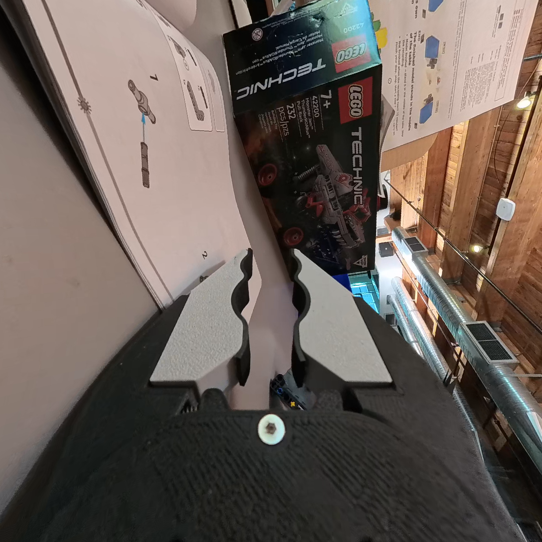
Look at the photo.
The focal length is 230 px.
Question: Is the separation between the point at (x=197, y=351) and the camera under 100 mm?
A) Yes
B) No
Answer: A) Yes

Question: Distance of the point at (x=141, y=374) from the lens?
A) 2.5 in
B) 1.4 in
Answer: A) 2.5 in

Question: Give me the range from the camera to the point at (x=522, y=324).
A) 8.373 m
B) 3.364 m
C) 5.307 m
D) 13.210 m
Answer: B) 3.364 m

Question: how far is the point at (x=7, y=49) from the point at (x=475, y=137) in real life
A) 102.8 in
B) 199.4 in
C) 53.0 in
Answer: B) 199.4 in

